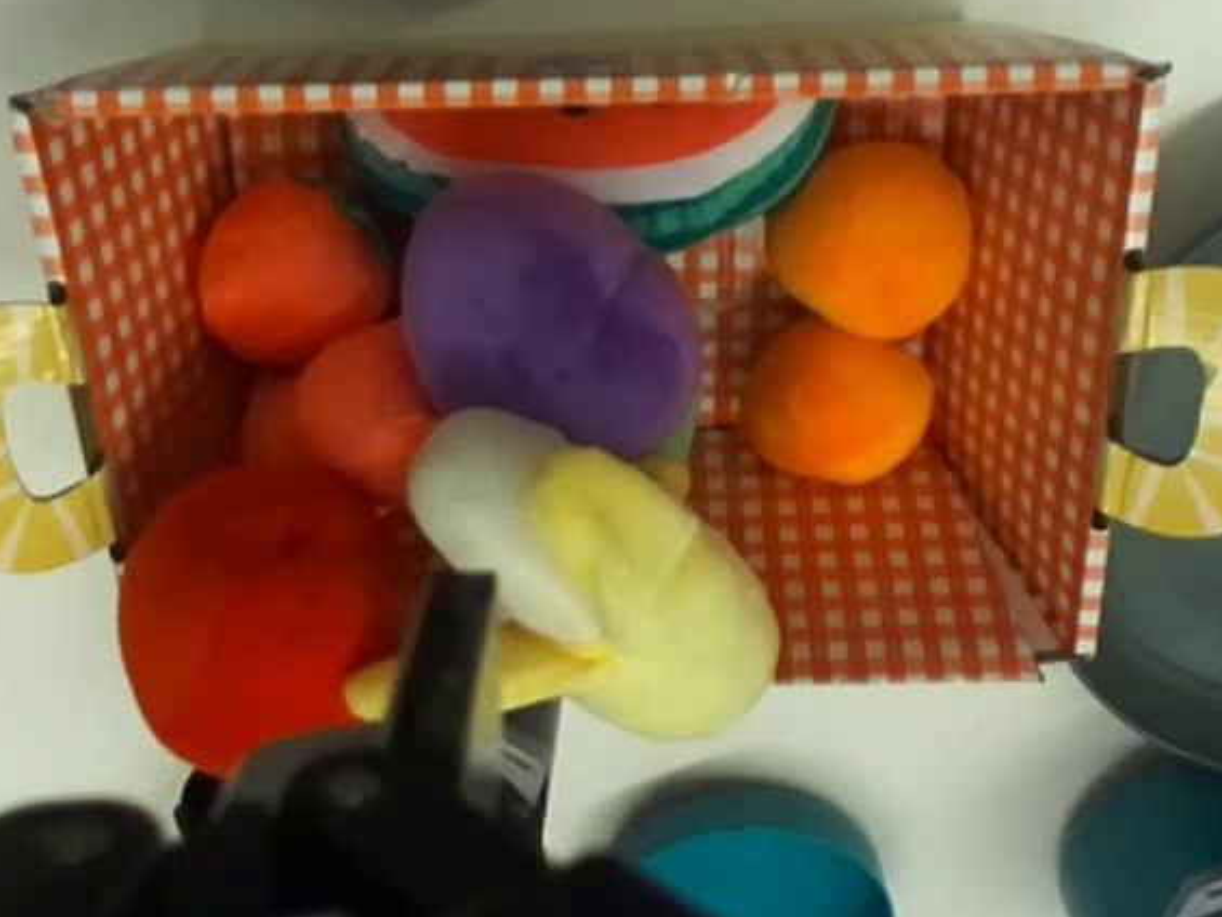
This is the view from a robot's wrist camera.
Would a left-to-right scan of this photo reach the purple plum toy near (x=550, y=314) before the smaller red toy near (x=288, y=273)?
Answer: no
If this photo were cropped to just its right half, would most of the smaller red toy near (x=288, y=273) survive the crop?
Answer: no
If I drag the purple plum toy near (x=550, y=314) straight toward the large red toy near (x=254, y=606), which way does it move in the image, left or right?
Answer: left
